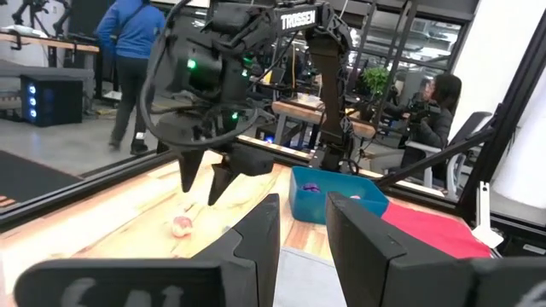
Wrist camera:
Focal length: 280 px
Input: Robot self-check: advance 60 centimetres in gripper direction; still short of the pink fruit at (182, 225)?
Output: no
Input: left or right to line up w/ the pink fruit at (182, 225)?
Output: left
